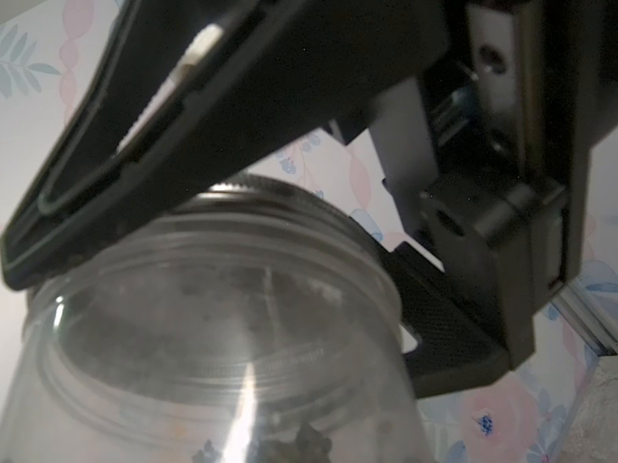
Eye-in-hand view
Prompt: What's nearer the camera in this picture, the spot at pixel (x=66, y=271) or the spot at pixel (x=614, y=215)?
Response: The spot at pixel (x=66, y=271) is nearer the lens.

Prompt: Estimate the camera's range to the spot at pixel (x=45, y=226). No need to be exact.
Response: 0.07 m.

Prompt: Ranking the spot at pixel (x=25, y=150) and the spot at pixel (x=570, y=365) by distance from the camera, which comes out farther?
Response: Farther: the spot at pixel (x=570, y=365)

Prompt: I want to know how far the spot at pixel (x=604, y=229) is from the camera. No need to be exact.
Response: Estimated at 0.76 m.

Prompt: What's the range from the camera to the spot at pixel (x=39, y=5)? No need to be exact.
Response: Its depth is about 0.59 m.

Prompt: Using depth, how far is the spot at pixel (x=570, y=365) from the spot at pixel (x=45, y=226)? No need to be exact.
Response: Somewhere around 0.88 m.

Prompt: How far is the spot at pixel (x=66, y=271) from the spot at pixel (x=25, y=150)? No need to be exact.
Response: Close to 0.57 m.

